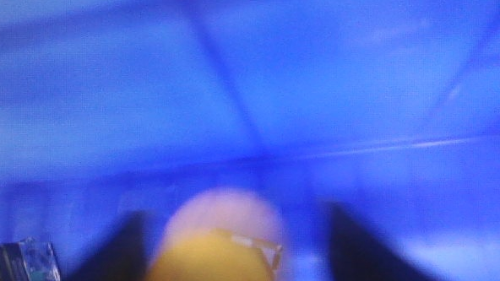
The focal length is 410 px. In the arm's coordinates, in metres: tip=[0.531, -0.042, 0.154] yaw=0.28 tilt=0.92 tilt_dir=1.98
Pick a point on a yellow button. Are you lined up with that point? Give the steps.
Yellow button: pixel (214, 280)
Where the gripper would land if it went straight down: (237, 237)
Offset right in the picture ~ -0.006 m
Offset up in the picture ~ -0.012 m
Picture right, in the arm's axes = (cos(yaw), sin(yaw)) = (cos(0.28), sin(0.28)) = (0.961, 0.276)
Picture up, in the arm's axes = (-sin(yaw), cos(yaw)) = (-0.276, 0.961)
Move = offset right * picture right + offset up * picture up = -0.006 * (0.961, 0.276) + (-0.012) * (-0.276, 0.961) = (-0.002, -0.013) m
Goal = tip + move = (0.531, -0.042) + (-0.002, -0.013) = (0.529, -0.055) m
Distance to move = sqrt((-0.002)**2 + (-0.013)**2) = 0.013 m
Lined up (within 0.02 m)? 0.013 < 0.02, so yes
